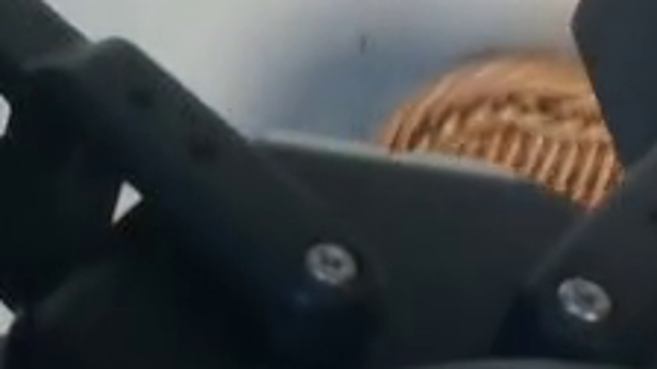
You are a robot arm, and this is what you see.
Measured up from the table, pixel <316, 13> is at 0 millimeters.
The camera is 402 millimeters above the table.
